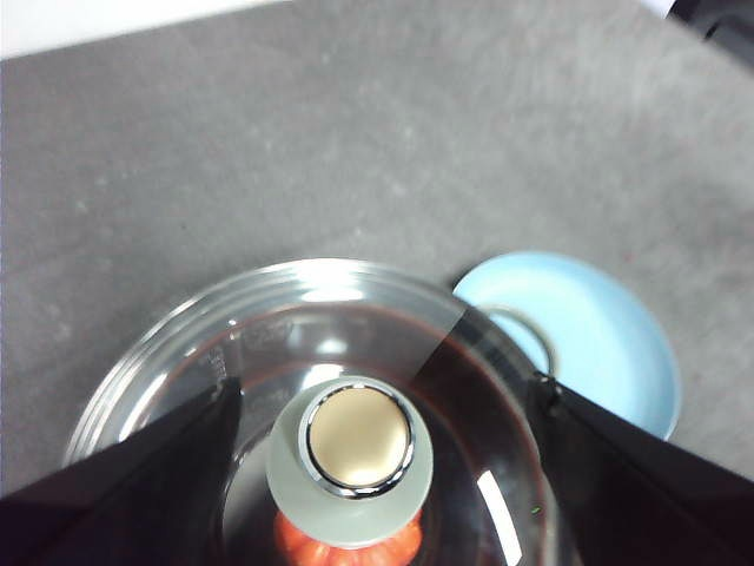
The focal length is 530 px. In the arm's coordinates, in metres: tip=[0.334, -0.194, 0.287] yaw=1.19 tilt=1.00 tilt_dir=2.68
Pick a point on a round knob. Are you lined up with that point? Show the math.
Round knob: pixel (356, 440)
Spot straight below the gripper: (357, 486)
Offset right in the image ≈ -0.001 m
Offset up in the image ≈ 0.017 m
Image right, in the arm's axes = (cos(yaw), sin(yaw)) = (cos(1.19), sin(1.19)) = (0.372, 0.928)
Image up, in the arm's axes = (-sin(yaw), cos(yaw)) = (-0.928, 0.372)
Move = offset right * image right + offset up * image up = -0.001 * (0.372, 0.928) + 0.017 * (-0.928, 0.372) = (-0.016, 0.005) m
Target = tip + move = (0.334, -0.194) + (-0.016, 0.005) = (0.318, -0.189) m
Length of the move = sqrt((-0.016)^2 + 0.005^2) = 0.017 m
Lined up (within 0.02 m)? 0.017 < 0.02, so yes
